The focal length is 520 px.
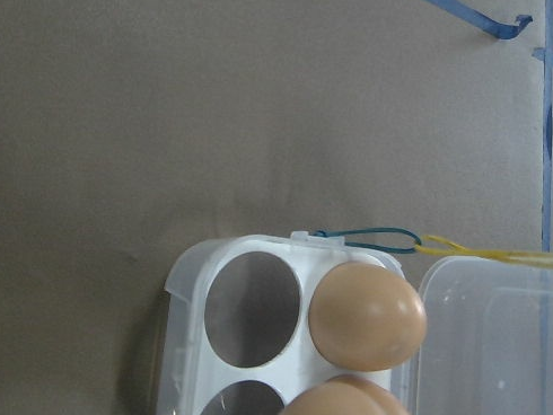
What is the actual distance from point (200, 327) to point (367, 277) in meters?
0.069

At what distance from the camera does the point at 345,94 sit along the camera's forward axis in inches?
10.58

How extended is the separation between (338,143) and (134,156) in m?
0.104

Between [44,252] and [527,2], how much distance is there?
351mm

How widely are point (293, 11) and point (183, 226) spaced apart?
0.118 metres

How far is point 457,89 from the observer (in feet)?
1.041

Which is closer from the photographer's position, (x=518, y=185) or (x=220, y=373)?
(x=220, y=373)

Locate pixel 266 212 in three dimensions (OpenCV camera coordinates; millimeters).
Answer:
(-4, 2, 240)

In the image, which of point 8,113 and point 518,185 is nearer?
point 8,113

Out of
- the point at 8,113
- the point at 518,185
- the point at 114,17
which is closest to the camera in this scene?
the point at 8,113

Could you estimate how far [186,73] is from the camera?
0.221m

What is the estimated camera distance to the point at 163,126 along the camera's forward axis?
8.45 inches

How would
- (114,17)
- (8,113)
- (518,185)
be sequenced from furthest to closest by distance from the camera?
(518,185)
(114,17)
(8,113)

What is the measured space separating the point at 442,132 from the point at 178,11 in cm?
17.0

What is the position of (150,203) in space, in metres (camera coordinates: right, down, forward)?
(-0.050, -0.002, 0.211)

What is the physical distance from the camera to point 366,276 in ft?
0.689

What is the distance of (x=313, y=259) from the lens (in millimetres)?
214

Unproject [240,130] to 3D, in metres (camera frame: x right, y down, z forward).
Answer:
(-0.016, -0.035, 0.235)

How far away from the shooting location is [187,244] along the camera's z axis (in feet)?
0.719

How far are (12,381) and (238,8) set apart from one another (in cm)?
17.4

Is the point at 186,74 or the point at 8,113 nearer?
the point at 8,113

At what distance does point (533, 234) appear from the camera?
1.164ft

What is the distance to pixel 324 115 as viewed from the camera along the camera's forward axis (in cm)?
26.0
